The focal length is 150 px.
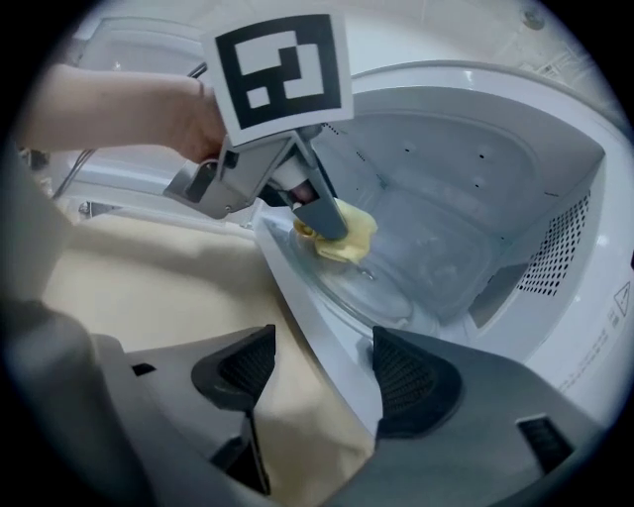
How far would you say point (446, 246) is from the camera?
23.5 cm

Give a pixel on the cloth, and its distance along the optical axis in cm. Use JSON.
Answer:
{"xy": [345, 242], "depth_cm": 17.5}

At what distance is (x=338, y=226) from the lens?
0.499 feet

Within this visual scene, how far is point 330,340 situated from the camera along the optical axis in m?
0.100

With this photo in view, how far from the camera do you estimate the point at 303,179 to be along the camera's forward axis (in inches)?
4.61

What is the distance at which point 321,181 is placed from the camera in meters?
0.117

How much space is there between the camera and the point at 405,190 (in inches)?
11.40

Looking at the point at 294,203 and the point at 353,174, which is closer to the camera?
the point at 294,203

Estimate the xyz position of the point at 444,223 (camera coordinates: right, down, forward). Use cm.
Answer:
(24.7, -5.9, 24.2)

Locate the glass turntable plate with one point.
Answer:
(368, 286)

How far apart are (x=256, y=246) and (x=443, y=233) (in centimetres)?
34.9

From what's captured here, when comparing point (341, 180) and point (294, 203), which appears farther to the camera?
point (341, 180)

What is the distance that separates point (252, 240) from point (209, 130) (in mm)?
180

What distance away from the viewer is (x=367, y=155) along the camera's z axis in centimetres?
24.6

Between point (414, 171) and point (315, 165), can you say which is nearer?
point (315, 165)

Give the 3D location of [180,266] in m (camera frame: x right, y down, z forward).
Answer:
(-0.162, 0.016, 0.138)

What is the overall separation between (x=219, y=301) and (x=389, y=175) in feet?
1.181

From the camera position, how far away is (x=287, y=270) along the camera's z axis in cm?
14.8

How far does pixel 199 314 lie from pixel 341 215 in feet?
0.553
